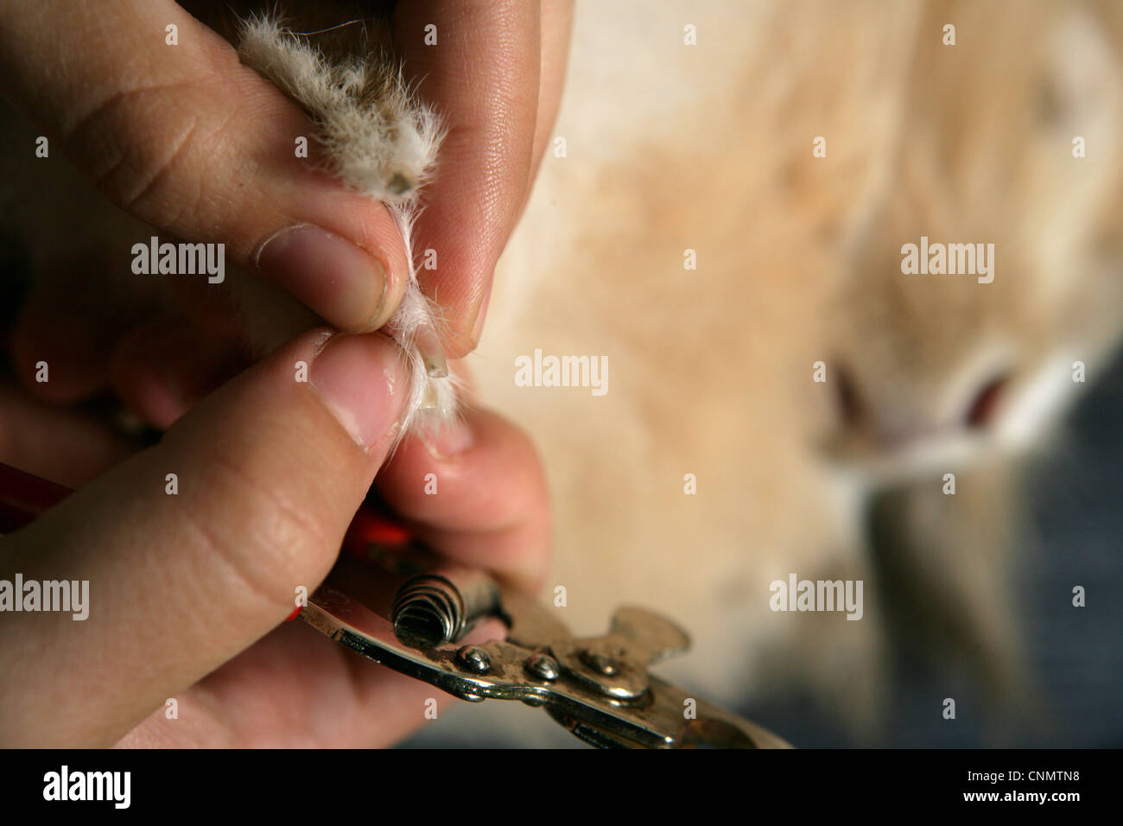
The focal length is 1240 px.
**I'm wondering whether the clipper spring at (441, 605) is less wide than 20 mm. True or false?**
true

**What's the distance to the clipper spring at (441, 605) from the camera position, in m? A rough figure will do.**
0.14 m

